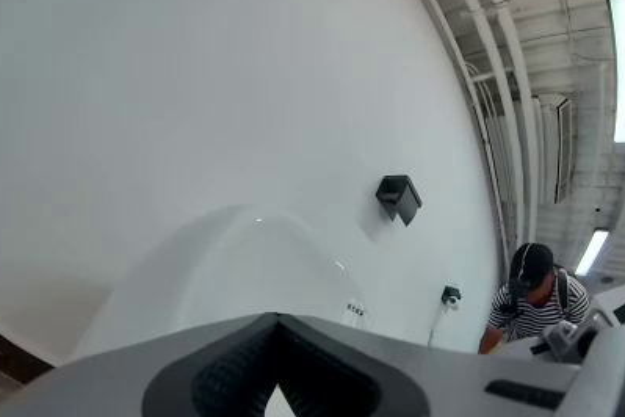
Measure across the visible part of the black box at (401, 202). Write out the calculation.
Real size ≈ 19.8 cm
Opposite edges: (386, 176), (412, 220)
Size in pixels = √((412 - 386)² + (220 - 176)²) = 51 px
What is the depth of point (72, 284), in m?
0.388
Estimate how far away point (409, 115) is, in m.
1.029
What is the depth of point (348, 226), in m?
0.808
